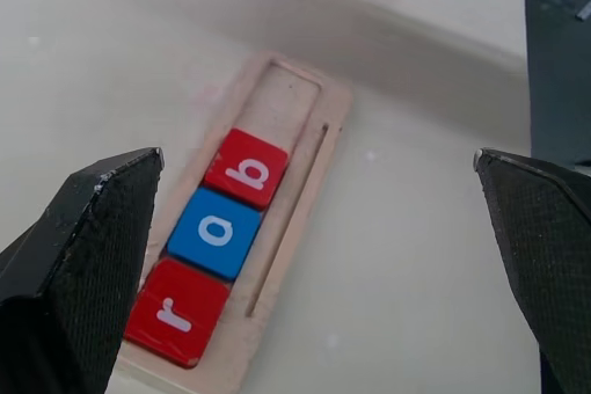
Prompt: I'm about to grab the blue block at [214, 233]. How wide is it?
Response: 32 mm

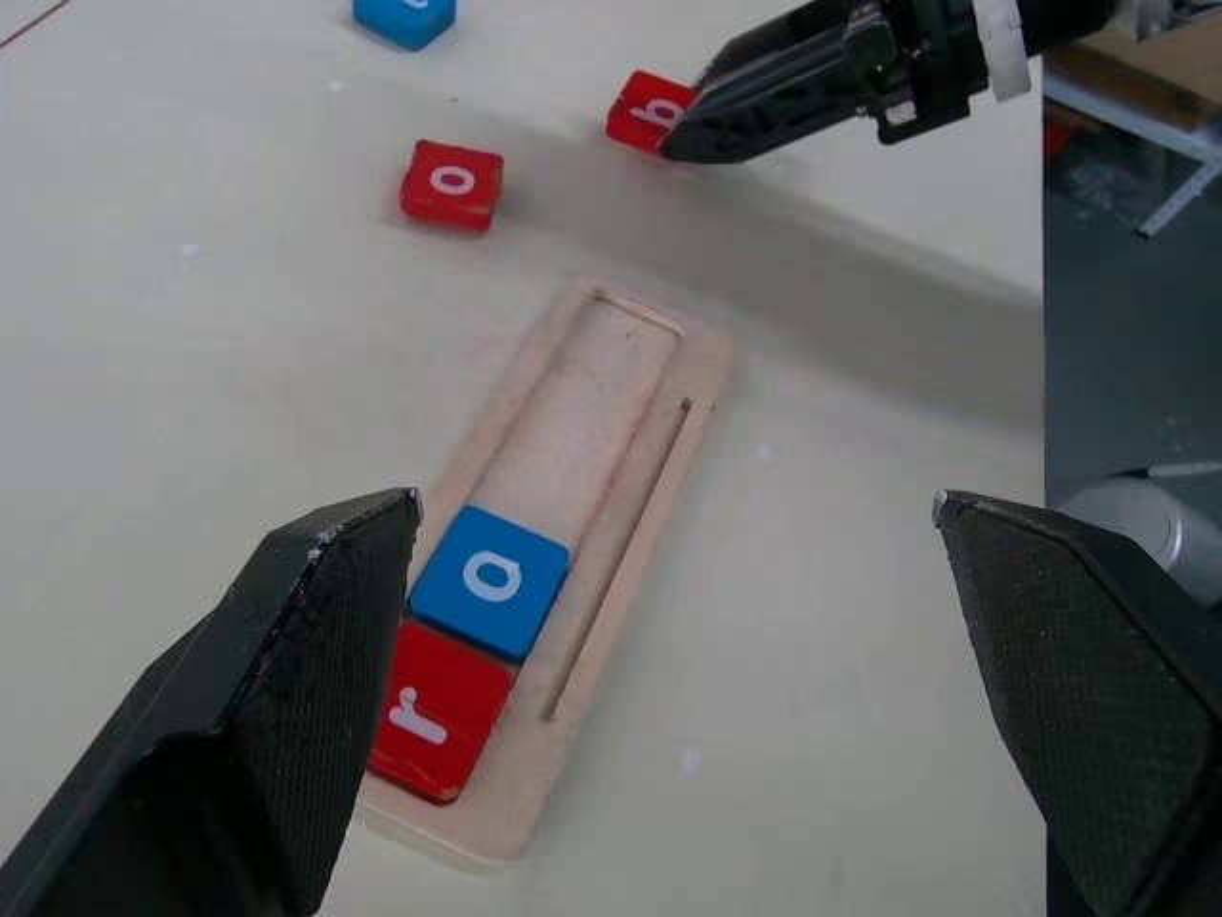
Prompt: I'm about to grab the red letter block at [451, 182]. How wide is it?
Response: 30 mm

